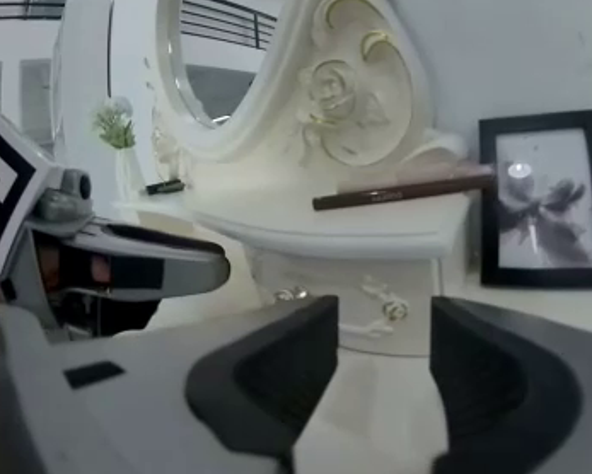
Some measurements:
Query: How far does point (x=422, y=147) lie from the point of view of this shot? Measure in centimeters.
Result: It's 19.6 centimeters away.
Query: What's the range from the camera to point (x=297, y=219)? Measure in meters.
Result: The depth is 0.178 meters.
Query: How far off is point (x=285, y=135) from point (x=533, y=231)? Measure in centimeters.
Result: approx 28.9 centimeters
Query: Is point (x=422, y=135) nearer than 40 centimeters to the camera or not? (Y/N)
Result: Y.
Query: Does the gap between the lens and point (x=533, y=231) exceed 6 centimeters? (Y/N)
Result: Y.
